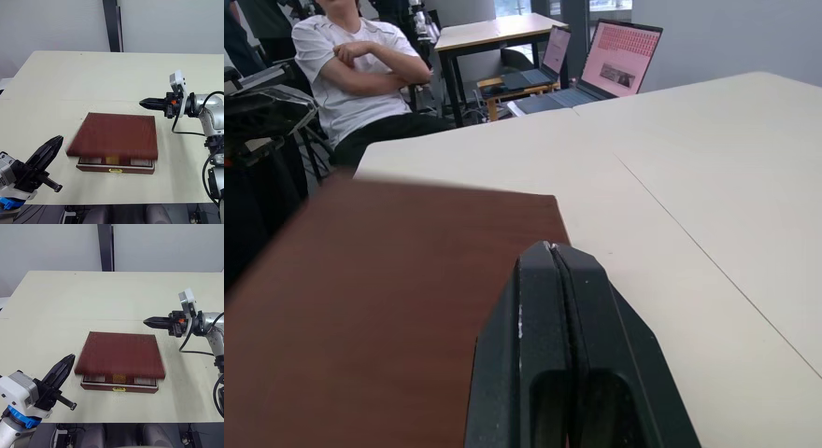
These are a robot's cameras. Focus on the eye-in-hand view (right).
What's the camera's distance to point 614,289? Roughly 8 cm.
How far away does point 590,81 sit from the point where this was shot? Somewhere near 121 cm.
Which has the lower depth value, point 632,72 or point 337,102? Point 632,72, by the look of it.
